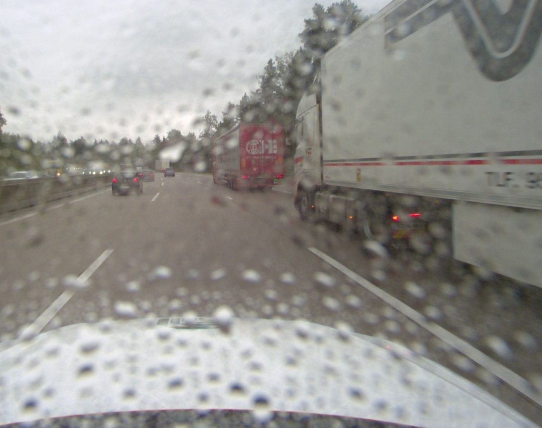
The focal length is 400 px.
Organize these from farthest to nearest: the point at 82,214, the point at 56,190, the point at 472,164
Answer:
the point at 56,190, the point at 82,214, the point at 472,164

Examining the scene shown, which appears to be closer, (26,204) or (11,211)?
(11,211)

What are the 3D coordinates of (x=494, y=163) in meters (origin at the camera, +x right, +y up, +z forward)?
(2.23, 0.55, 4.75)

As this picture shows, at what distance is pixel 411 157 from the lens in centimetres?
637

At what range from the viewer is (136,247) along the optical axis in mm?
7555

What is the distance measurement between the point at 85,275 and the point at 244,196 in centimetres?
1726

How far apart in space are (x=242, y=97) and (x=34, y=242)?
52.3ft

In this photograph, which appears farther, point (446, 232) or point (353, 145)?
point (353, 145)

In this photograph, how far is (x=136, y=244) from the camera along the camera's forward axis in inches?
311

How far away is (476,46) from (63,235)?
848cm

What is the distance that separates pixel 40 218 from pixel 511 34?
1246 centimetres

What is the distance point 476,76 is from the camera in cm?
487

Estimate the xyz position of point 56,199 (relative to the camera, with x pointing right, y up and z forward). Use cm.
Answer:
(-1086, 63, 1873)

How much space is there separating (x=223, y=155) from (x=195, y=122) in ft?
7.83

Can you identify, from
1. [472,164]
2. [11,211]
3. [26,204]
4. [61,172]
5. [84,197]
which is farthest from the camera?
[61,172]

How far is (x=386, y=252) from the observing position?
21.5ft

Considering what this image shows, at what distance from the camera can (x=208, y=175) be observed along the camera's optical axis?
22.2 meters

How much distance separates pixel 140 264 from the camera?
6296 millimetres

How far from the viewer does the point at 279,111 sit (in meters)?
22.4

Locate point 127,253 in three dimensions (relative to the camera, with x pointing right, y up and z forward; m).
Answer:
(-2.61, -0.72, 7.03)

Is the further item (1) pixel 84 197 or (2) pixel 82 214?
(1) pixel 84 197

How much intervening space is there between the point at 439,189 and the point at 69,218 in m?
10.5

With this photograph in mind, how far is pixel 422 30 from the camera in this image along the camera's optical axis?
5.75 metres
